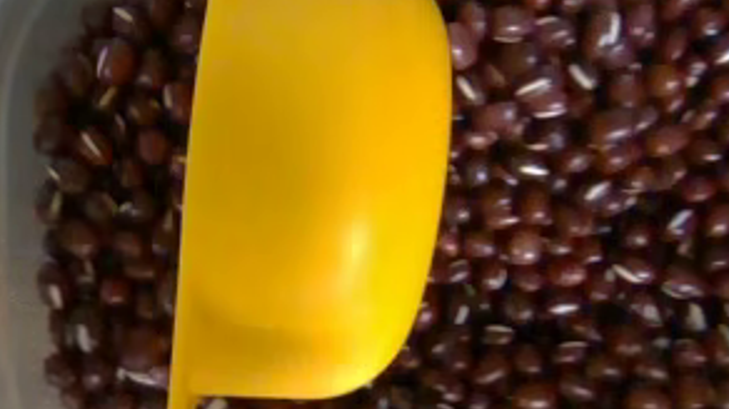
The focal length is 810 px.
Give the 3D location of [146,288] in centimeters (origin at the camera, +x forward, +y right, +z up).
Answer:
(12.9, -3.6, -1.3)

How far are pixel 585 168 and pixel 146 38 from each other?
0.079 m

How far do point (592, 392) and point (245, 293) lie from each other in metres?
0.091

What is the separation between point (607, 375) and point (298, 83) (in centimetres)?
9.6

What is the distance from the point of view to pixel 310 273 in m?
0.090

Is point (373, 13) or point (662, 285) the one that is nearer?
point (373, 13)

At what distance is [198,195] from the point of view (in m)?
0.088

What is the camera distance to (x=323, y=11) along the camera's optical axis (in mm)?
96

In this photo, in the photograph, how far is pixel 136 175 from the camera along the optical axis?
0.129m

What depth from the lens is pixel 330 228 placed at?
3.57 inches

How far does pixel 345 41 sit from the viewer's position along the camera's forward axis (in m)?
0.095

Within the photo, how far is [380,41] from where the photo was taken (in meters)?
0.097

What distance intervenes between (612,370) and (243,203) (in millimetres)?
96

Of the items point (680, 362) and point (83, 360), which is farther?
point (680, 362)

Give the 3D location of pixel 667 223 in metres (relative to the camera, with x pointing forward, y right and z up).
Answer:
(0.159, 0.052, -0.004)

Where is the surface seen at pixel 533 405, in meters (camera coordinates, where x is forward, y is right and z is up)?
(0.155, 0.030, -0.037)

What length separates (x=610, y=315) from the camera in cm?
16.1

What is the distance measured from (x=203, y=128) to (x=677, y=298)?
0.341ft

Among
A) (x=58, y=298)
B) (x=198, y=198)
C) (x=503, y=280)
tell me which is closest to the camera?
(x=198, y=198)

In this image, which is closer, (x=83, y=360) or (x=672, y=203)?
(x=83, y=360)

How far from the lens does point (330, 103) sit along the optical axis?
92 millimetres

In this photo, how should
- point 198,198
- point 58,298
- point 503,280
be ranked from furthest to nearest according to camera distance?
point 503,280, point 58,298, point 198,198
